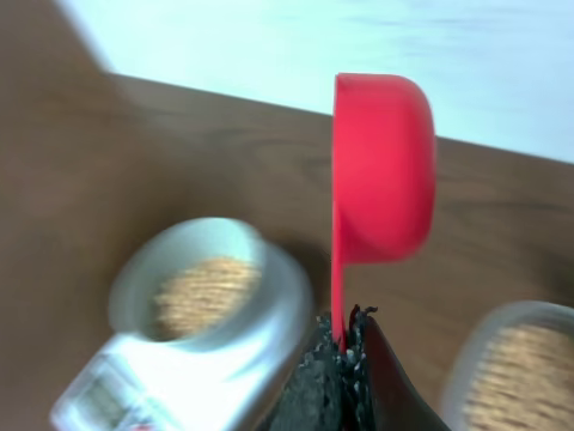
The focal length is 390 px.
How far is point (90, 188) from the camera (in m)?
0.600
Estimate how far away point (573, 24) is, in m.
0.320
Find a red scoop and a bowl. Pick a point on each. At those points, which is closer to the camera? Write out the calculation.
Red scoop: pixel (384, 153), depth ≈ 10.1 cm
Bowl: pixel (199, 240), depth ≈ 35.9 cm
Depths: 10.1 < 35.9
Closer: red scoop
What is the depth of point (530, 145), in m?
0.423
